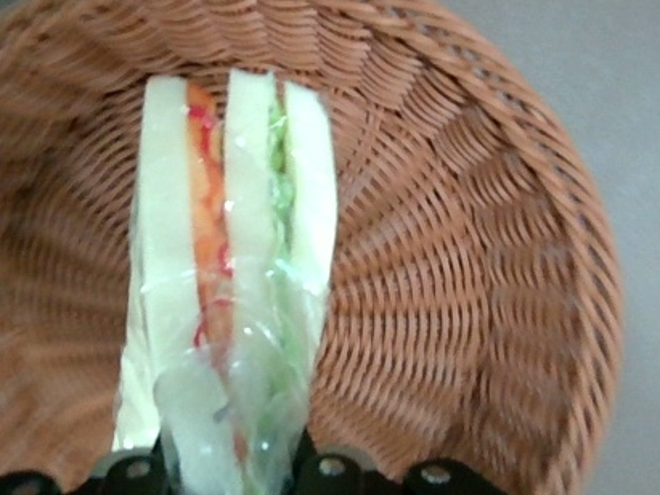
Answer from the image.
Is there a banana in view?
No, there's no banana.

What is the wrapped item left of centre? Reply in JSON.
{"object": "sandwich"}

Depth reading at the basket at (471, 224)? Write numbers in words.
twenty-six centimetres

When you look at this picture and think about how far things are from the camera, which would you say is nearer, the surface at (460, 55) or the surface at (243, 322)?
the surface at (243, 322)

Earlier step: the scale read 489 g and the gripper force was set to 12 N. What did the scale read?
The scale read 489 g.

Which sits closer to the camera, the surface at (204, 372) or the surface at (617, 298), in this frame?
the surface at (204, 372)

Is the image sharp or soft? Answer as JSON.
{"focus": "soft"}

